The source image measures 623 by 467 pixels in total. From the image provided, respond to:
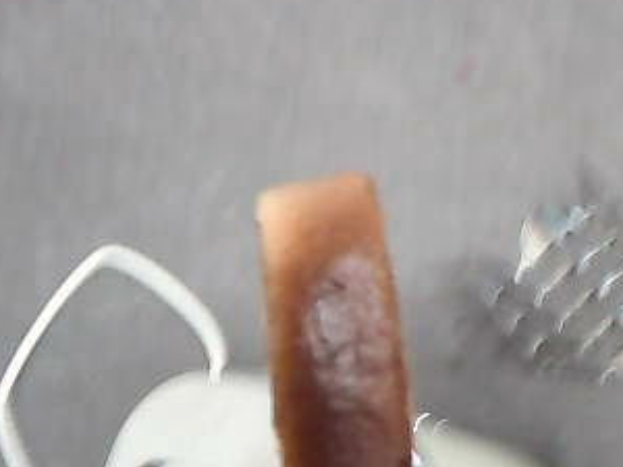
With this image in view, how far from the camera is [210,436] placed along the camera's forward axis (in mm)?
364

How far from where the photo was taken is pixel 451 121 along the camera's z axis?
56.6cm

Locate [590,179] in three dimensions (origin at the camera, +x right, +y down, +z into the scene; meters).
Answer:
(0.151, -0.029, 0.509)

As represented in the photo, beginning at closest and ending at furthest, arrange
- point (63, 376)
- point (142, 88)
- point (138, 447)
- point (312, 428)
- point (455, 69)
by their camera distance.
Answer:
1. point (312, 428)
2. point (138, 447)
3. point (455, 69)
4. point (63, 376)
5. point (142, 88)

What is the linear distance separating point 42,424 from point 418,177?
31.7 centimetres

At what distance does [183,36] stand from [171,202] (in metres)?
0.127

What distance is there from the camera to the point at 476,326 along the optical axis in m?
0.516

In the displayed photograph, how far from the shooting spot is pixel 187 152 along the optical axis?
2.193 feet

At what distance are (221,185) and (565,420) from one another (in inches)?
11.26

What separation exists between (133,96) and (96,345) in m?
0.187

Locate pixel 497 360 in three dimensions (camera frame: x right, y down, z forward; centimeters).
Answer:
(10.1, 6.8, 50.4)

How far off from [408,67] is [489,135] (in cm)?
7.7

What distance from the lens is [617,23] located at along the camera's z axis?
531mm

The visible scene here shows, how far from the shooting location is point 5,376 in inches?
27.23

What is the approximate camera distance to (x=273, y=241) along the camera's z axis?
117mm

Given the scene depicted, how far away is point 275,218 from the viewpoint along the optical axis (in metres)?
0.119

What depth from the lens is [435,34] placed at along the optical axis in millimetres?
592

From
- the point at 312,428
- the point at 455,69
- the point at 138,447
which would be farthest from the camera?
the point at 455,69

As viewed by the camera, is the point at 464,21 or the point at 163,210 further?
the point at 163,210

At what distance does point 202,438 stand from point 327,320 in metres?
0.270

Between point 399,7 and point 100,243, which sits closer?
point 399,7

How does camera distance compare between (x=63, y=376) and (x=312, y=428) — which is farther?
(x=63, y=376)

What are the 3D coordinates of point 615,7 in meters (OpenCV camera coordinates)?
(0.169, -0.125, 0.535)
